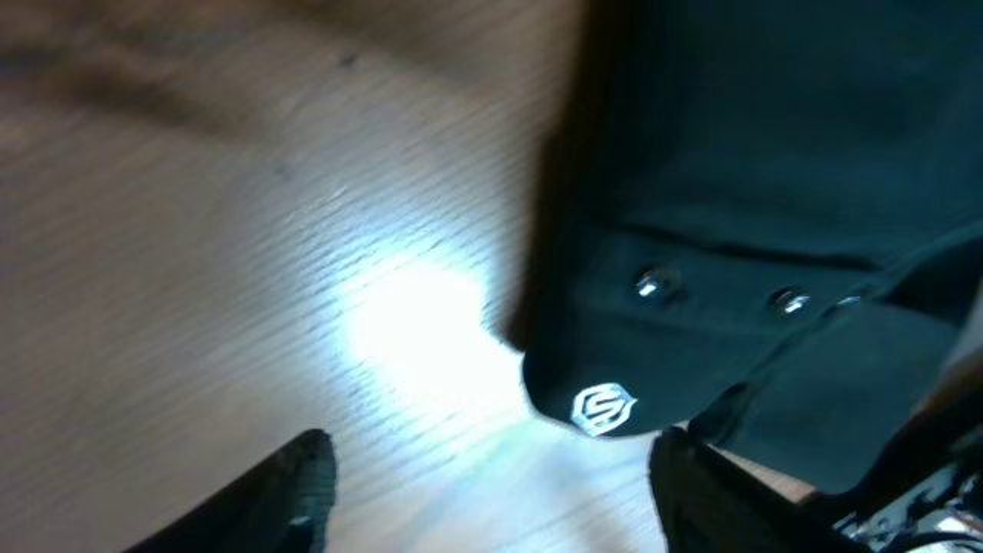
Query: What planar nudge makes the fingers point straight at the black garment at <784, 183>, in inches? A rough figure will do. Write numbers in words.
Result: right: three inches and up: one inch
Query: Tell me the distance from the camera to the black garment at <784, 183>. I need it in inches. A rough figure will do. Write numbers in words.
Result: six inches
